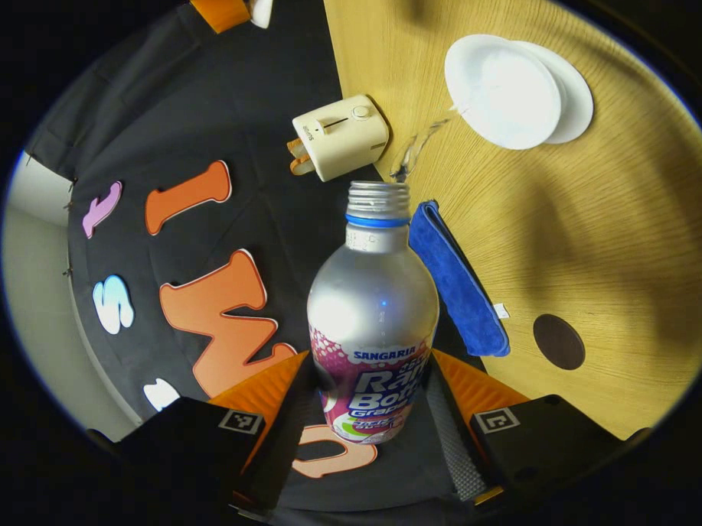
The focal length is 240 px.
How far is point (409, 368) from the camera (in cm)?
9.3
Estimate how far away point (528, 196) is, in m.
0.179
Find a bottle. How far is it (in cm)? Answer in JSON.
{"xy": [372, 303], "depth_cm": 8.6}
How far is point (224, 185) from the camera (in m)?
0.490
